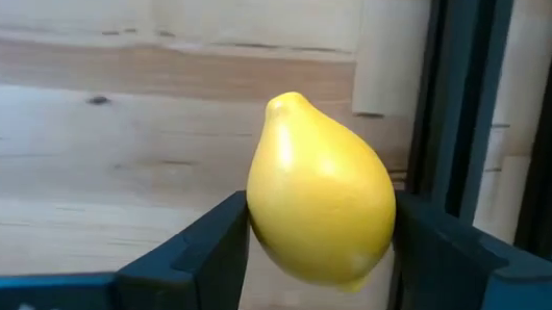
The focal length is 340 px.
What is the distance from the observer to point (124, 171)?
0.436 feet

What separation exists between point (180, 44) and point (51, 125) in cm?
5.7

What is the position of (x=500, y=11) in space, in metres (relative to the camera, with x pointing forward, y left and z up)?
(0.112, -0.078, 0.050)

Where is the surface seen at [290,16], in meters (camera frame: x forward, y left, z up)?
(0.125, -0.005, 0.052)

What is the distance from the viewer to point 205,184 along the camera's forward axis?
0.445 feet

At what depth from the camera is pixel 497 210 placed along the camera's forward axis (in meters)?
0.146

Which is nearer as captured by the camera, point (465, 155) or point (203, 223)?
point (203, 223)

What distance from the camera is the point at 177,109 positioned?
0.130 metres

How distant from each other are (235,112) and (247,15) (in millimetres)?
37

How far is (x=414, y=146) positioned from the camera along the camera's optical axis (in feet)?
0.439

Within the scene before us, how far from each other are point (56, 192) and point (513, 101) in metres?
0.188

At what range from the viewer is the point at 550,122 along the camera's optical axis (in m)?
0.134

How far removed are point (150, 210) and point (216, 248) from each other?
0.076 m

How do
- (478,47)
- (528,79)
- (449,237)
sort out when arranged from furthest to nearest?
1. (528,79)
2. (478,47)
3. (449,237)

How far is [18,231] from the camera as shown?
0.442 feet

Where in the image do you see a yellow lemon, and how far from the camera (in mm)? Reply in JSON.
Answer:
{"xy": [319, 194], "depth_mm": 90}

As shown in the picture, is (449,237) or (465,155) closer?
(449,237)

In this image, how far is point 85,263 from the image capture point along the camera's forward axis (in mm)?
139
